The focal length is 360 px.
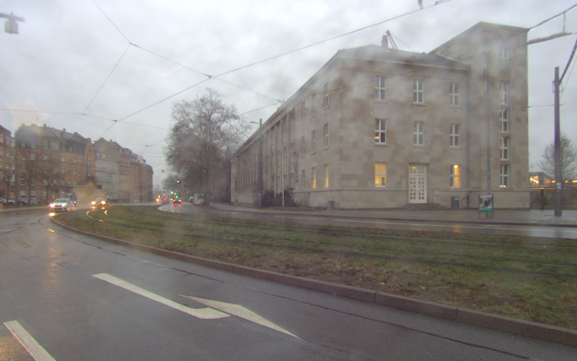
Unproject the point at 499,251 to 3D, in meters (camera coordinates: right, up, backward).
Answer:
(5.21, -1.71, -9.18)

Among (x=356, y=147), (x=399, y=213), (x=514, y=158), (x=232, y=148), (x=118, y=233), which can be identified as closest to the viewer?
(x=118, y=233)

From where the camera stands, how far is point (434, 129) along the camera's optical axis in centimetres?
3185

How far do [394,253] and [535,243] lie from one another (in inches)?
206

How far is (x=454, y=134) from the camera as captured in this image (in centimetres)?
3254

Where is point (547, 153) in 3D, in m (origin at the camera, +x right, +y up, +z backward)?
(49.25, 4.86, -71.35)

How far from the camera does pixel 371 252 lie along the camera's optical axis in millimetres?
8840

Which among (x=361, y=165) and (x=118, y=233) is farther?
(x=361, y=165)

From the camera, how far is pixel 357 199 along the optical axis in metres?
29.5

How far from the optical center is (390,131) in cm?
3070

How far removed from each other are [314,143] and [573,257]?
28.4 m

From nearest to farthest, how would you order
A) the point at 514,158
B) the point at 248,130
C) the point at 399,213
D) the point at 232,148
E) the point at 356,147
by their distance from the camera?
the point at 399,213, the point at 356,147, the point at 514,158, the point at 232,148, the point at 248,130

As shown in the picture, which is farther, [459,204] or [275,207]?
[275,207]

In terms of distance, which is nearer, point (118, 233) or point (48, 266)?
point (48, 266)

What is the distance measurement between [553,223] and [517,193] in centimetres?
1782

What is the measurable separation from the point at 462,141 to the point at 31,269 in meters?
32.9

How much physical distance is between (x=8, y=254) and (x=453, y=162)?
31.8 meters

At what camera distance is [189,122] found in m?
51.6

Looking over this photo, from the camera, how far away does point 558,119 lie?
22.9 meters

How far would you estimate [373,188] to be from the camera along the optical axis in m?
29.9

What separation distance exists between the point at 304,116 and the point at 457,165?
15762mm

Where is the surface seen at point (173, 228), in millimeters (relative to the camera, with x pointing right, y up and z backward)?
(-5339, -2163, -16675)

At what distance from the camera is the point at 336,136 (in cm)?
3011
